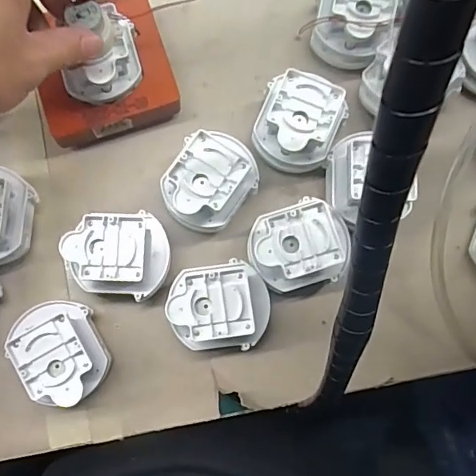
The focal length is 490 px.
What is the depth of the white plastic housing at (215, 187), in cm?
35.5
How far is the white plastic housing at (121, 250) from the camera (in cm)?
34.8
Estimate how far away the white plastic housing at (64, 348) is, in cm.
34.1
